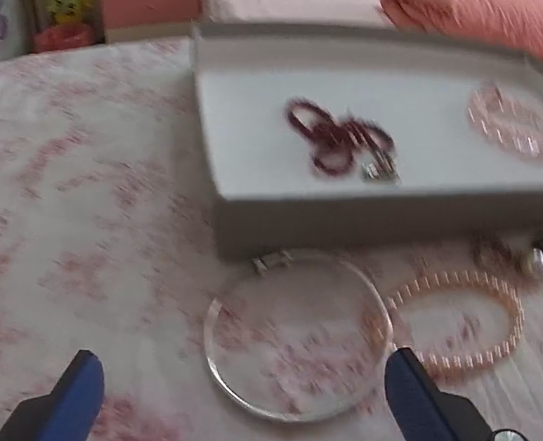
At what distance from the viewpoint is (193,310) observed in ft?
0.53

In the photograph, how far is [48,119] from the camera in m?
0.26

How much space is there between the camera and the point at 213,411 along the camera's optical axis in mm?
133

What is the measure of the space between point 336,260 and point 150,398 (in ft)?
0.31

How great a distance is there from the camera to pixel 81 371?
9.6cm

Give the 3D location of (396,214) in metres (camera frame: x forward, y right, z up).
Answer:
(0.175, 0.052, 0.003)

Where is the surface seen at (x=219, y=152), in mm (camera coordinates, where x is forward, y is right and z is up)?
(232, -28, 37)

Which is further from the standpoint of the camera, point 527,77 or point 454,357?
point 527,77

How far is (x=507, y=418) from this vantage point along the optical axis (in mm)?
133

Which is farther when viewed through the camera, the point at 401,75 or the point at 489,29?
the point at 489,29

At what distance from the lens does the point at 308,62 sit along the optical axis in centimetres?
32.4

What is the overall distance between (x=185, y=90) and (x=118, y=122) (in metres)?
0.06

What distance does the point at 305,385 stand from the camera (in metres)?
0.14

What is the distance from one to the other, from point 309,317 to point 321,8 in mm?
1483

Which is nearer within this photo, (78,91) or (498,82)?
(78,91)

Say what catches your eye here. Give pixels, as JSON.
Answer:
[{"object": "dark red bead strand", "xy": [338, 136]}, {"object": "pink coiled bracelet", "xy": [519, 125]}, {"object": "thin clear bangle", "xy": [294, 338]}]

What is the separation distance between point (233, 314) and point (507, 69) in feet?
1.20

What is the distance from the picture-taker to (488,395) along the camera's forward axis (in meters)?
0.14
